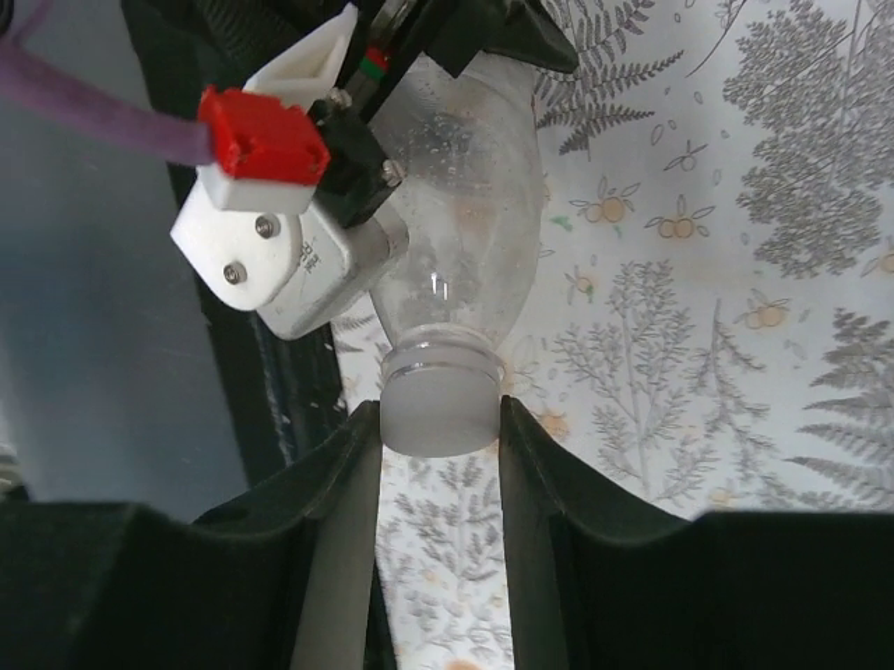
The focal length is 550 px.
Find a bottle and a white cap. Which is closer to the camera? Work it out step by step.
Bottle: pixel (461, 136), depth ≈ 17.1 cm
White cap: pixel (442, 387), depth ≈ 13.5 cm
Comparison: 13.5 < 17.1
Answer: white cap
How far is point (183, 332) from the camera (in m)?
0.458
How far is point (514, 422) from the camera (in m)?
0.122
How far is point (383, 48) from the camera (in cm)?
14.1
